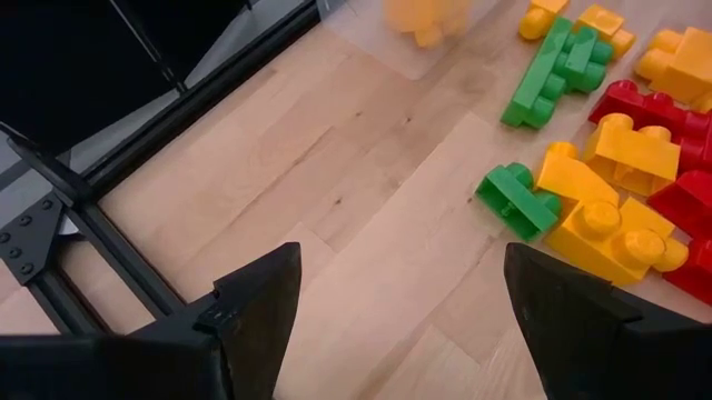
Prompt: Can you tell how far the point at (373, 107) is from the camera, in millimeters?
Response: 369 mm

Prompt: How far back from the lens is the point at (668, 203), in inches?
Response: 12 in

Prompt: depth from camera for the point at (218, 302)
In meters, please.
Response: 0.07 m

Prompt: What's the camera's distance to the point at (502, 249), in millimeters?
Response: 304 mm

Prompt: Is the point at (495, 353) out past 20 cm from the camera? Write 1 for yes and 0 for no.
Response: 1

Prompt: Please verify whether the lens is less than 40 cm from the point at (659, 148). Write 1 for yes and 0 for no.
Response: 1

